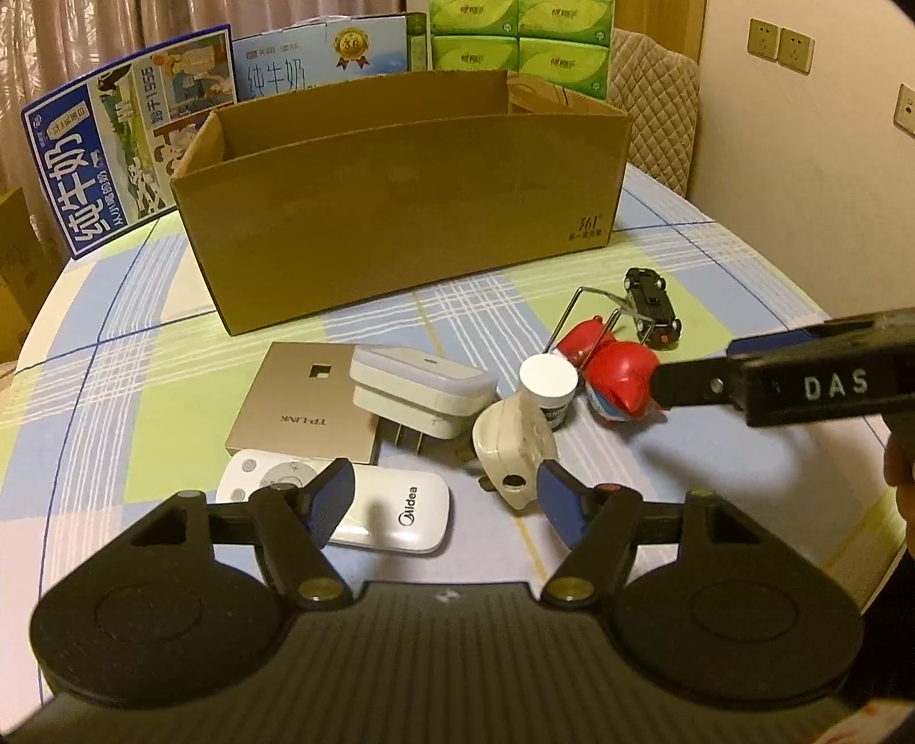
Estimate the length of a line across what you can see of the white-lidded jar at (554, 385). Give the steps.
True size ≈ 3.2 cm
Edge pixels: (531, 356), (568, 404)
Size in the image = √((568 - 531)² + (404 - 356)²) = 61 px
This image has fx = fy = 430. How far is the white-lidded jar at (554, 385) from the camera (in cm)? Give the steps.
Depth = focal length × true size / size in the image = 430 × 3.2 / 61 = 22.6 cm
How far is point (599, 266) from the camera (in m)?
0.345
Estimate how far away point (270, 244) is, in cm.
24.8
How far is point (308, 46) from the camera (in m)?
0.415
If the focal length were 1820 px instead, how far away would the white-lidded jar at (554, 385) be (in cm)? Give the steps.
Depth = focal length × true size / size in the image = 1820 × 3.2 / 61 = 95.5 cm
